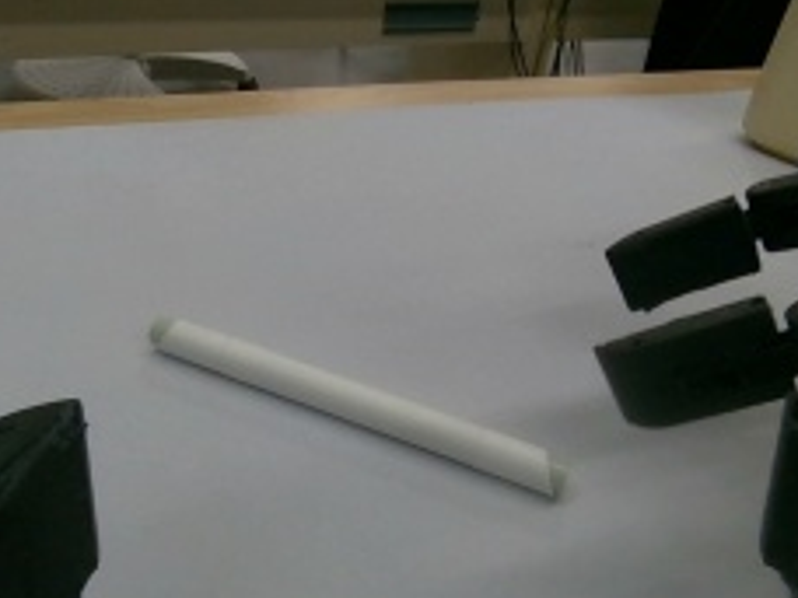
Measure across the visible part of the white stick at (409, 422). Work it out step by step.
True size: about 14.5 cm
Endpoints: (152, 326), (565, 480)
Size in pixels = sqrt((565 - 152)^2 + (480 - 326)^2) = 441 px
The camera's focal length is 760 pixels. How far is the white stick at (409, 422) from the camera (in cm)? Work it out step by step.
Distance from the camera = focal length * true size / size in pixels = 760 * 14.5 / 441 = 25.0 cm
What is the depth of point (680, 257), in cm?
22.9
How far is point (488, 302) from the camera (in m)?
0.310
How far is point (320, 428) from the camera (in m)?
0.245
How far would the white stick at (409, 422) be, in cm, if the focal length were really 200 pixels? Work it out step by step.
Distance from the camera = focal length * true size / size in pixels = 200 * 14.5 / 441 = 6.6 cm
